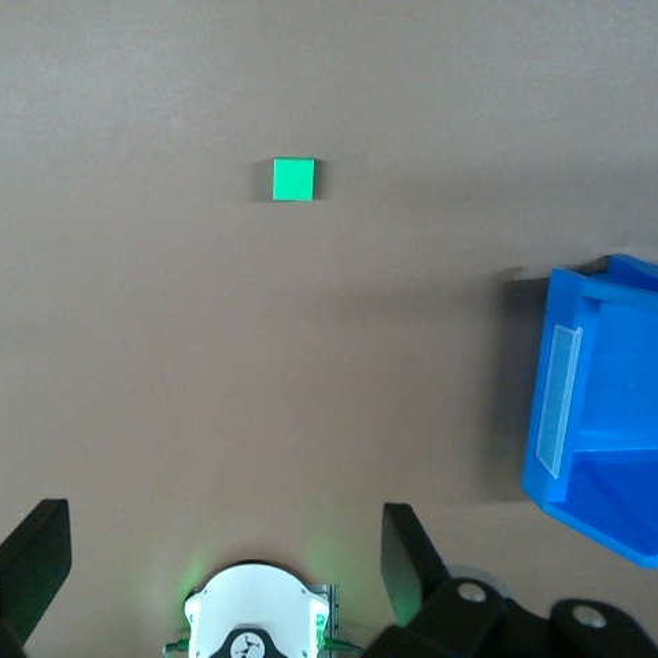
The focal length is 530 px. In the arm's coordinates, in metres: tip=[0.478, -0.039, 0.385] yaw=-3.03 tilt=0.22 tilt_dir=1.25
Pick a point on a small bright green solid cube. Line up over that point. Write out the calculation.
Small bright green solid cube: at (294, 172)
Spot straight below the gripper: (285, 286)
Error right in the image ≈ 0.010 m
Error up in the image ≈ 0.111 m
Image right, in the arm's axes = (cos(yaw), sin(yaw)) = (cos(-3.03), sin(-3.03)) = (-0.994, -0.111)
Image up, in the arm's axes = (-sin(yaw), cos(yaw)) = (0.111, -0.994)
Move = error right · image right + error up · image up = 0.010 · (-0.994, -0.111) + 0.111 · (0.111, -0.994) = (0.002, -0.111) m
Goal = tip + move = (0.478, -0.039) + (0.002, -0.111) = (0.480, -0.150) m
Length of the move = √(0.002² + (-0.111)²) = 0.111 m
Lined up already (within 0.02 m)? 0.111 ≥ 0.02, so no
